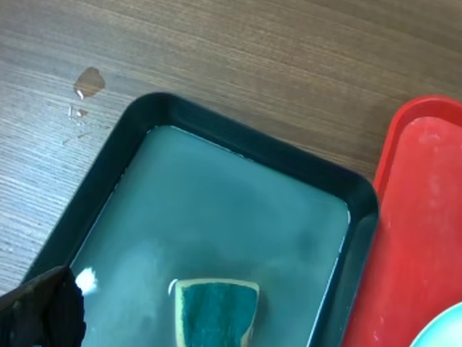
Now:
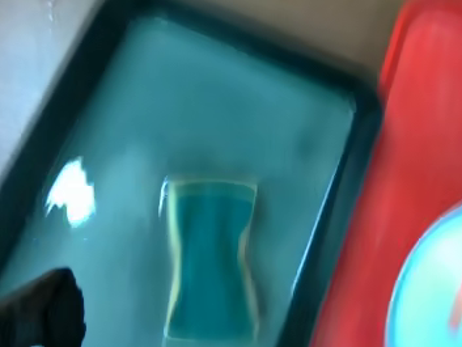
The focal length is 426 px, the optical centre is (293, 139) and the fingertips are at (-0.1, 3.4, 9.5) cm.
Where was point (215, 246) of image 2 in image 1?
out of view
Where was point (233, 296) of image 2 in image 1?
out of view
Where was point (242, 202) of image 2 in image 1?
[245, 302]
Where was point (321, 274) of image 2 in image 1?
out of view
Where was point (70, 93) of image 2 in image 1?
[92, 196]
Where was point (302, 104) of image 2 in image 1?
[304, 206]
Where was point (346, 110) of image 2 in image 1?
[344, 212]
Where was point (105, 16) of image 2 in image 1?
[129, 121]
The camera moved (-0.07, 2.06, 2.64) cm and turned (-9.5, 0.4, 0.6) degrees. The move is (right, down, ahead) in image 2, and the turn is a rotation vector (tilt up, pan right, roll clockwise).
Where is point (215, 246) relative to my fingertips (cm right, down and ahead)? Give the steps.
Same point in image 1: out of view, so can't triangulate
Depth: about 26.1 cm
Right of the camera = (x - centre x) * depth / focal length = (215 - 293) * 26.1 / 426 = -4.8 cm
Down from the camera = (y - centre y) * depth / focal length = (246 - 139) * 26.1 / 426 = 6.6 cm
Offset = (right, down, depth) - fingertips = (-4.8, 6.6, 26.1) - (-0.1, 3.4, 9.5) = (-4.7, 3.2, 16.6) cm
Would the fingertips close on that exact spot? no
